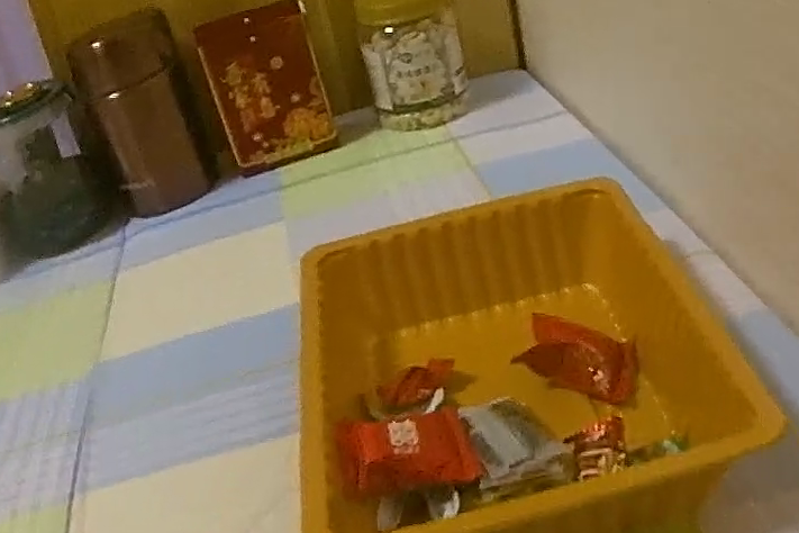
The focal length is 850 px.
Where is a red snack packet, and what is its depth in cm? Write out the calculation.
Location: (574, 357)
Edges: (535, 344), (635, 377)
Apparent size = sqrt((635 - 535)**2 + (377 - 344)**2) = 105 px
Physical size ~ 6.1 cm
Depth = focal length * physical size / apparent size = 850 * 6.1 / 105 = 49.4 cm
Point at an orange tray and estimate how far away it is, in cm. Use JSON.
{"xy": [450, 286], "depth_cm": 55.6}
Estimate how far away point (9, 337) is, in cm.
66.9
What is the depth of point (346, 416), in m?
0.45
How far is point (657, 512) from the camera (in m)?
0.39
